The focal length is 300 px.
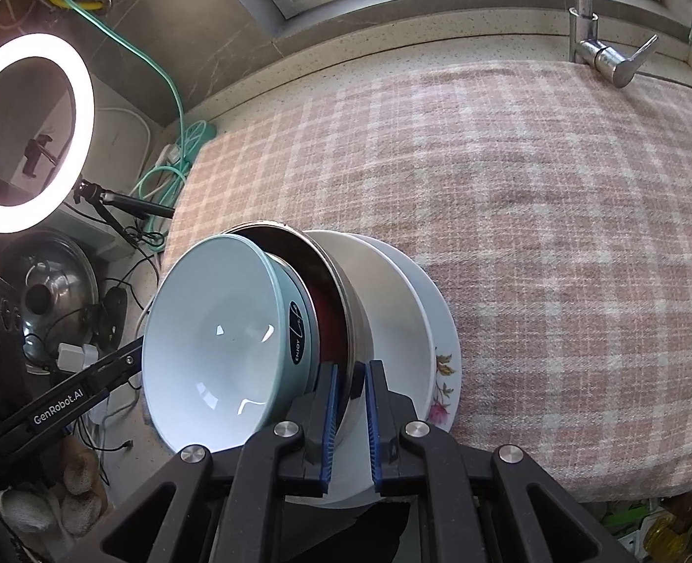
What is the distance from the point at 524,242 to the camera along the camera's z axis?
19.2 cm

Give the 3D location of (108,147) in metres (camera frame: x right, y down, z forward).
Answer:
(-0.492, -0.282, 0.439)

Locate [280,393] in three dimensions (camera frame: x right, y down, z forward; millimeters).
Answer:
(-22, 37, 95)

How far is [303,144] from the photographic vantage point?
32.3 centimetres

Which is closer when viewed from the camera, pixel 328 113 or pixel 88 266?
pixel 328 113

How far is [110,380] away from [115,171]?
1.849ft

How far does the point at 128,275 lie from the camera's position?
0.485 meters

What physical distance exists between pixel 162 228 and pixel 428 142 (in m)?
0.426

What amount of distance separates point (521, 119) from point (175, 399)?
34.5 cm

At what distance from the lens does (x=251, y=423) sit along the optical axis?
12.8cm

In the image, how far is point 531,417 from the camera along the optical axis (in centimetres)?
15.6

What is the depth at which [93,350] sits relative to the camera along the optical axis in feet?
1.376

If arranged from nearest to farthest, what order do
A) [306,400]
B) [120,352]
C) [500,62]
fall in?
[306,400], [120,352], [500,62]

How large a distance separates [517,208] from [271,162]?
0.271 metres

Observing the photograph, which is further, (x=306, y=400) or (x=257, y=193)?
(x=257, y=193)

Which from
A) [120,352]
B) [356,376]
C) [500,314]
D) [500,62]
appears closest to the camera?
[356,376]

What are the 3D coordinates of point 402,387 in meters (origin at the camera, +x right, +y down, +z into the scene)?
(0.030, 0.056, 0.151)

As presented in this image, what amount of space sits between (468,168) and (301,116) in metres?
0.235

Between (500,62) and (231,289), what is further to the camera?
(500,62)

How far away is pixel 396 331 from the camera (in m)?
0.165

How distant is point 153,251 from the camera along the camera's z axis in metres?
0.431

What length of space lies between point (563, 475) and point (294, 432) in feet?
0.627

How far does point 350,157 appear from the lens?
0.936 feet
